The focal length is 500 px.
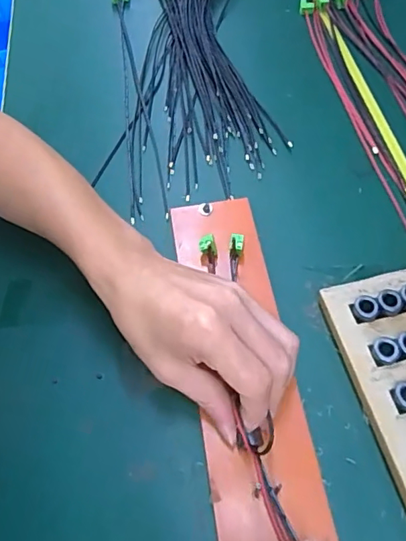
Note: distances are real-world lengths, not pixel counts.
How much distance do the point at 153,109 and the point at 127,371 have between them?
0.896 feet

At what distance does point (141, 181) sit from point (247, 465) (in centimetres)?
25.4

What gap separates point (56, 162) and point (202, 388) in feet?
0.69

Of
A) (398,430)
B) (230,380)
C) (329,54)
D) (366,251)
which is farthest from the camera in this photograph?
(329,54)

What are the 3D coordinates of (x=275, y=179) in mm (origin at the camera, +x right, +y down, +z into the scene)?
(67, -89, 482)

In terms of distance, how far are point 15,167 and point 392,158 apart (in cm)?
34.5

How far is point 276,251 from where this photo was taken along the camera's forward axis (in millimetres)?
448

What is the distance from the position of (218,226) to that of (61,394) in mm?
185

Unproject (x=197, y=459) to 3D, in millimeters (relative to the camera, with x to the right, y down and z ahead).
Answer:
(-6, 125, 375)

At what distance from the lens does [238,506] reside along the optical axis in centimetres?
35.5

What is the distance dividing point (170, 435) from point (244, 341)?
0.10 metres

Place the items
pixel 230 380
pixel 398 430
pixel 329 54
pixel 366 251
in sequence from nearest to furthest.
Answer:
pixel 230 380 < pixel 398 430 < pixel 366 251 < pixel 329 54

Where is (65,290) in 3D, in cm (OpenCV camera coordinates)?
(-11.7, 1.4, 42.4)

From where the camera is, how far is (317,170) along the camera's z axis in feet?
1.58

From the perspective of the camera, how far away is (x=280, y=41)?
0.56 meters

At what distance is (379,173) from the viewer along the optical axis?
1.548 ft

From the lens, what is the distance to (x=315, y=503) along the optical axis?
359 millimetres

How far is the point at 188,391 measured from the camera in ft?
1.16

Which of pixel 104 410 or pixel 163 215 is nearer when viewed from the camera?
pixel 104 410

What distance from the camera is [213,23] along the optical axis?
1.843ft

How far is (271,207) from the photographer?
1.536ft

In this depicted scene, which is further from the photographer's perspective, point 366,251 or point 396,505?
point 366,251

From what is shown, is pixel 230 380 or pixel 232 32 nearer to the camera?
pixel 230 380
